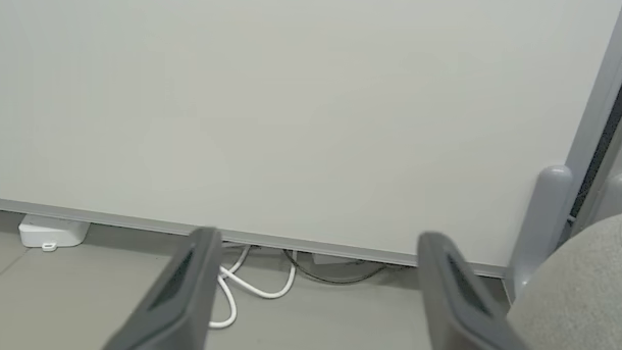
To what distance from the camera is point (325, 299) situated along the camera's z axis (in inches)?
28.55

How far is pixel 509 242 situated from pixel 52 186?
2.148 feet

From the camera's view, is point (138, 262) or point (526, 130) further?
point (138, 262)

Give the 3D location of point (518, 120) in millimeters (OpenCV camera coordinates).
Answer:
(240, -62, 581)

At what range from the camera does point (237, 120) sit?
0.639 meters

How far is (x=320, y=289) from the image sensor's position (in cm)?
74.5

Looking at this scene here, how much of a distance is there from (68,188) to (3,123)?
119mm

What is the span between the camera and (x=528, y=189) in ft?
2.032

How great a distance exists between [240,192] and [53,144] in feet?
0.876

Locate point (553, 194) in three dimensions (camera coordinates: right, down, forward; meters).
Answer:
(0.299, 0.024, 0.610)

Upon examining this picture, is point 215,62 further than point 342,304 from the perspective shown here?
No

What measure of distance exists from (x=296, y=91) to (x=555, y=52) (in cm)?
28.9

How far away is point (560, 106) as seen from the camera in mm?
565

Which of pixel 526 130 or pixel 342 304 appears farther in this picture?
pixel 342 304

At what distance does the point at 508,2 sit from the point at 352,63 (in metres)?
0.174

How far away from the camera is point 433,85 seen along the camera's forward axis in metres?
0.577

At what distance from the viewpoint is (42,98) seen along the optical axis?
0.668m

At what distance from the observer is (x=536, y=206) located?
625 millimetres

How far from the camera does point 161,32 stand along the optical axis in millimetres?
599

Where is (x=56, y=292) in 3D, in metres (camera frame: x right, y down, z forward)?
(-0.365, 0.168, 0.706)

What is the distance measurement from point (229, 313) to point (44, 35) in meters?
0.424
